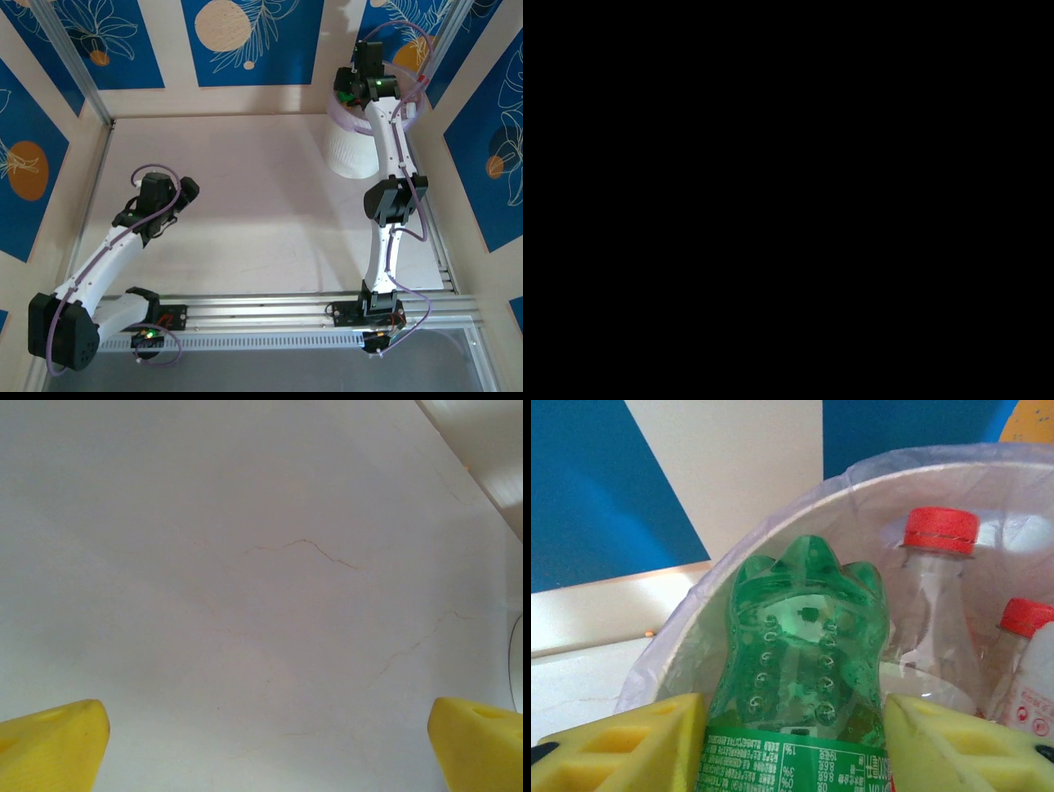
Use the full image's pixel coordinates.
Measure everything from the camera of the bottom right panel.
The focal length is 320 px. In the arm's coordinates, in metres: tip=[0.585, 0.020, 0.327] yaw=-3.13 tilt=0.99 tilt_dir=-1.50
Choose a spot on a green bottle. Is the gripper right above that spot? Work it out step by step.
Green bottle: pixel (804, 637)
Spot straight below the gripper: (795, 710)
Error right in the image ≈ 0.004 m
Error up in the image ≈ 0.019 m
Image right, in the arm's axes = (cos(yaw), sin(yaw)) = (cos(-3.13), sin(-3.13)) = (-1.000, -0.012)
Image up, in the arm's axes = (-sin(yaw), cos(yaw)) = (0.012, -1.000)
Move = error right · image right + error up · image up = 0.004 · (-1.000, -0.012) + 0.019 · (0.012, -1.000) = (-0.004, -0.019) m
New position = tip + move = (0.585, 0.020) + (-0.004, -0.019) = (0.581, 0.001) m
Distance to move = √((-0.004)² + (-0.019)²) = 0.019 m
Lined up (within 0.02 m)? 0.019 < 0.02, so yes
